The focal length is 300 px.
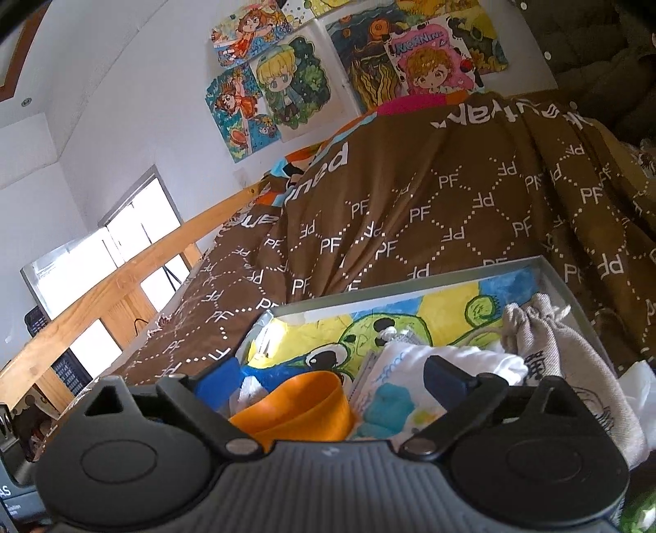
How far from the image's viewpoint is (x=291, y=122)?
978 millimetres

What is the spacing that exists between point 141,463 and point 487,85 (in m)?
1.051

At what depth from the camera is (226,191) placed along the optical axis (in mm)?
1223

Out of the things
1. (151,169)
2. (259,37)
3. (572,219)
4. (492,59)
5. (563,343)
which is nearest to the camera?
(563,343)

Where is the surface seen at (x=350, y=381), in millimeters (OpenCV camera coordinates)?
(18, 95, 285)

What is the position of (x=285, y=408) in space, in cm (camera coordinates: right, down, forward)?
(-3.2, 8.5, 19.4)

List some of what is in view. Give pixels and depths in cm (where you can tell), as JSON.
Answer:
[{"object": "wooden bed rail", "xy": [123, 283], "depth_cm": 49.9}, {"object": "white printed cloth", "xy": [414, 369], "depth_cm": 19.3}, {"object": "box", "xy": [410, 283], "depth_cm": 33.8}, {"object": "grey drawstring pouch", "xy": [545, 340], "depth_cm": 14.3}, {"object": "orange band", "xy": [295, 406]}]

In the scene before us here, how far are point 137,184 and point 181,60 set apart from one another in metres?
0.753

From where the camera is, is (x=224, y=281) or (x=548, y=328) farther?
(x=224, y=281)

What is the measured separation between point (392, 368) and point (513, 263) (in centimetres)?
19.2

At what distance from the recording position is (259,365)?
1.146ft

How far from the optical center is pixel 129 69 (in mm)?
1002

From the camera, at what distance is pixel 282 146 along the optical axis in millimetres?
1038

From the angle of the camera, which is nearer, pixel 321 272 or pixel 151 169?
pixel 321 272

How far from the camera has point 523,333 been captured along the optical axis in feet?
0.527

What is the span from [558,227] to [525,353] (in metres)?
0.233

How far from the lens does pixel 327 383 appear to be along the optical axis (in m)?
0.208

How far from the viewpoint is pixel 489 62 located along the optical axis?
65.0cm
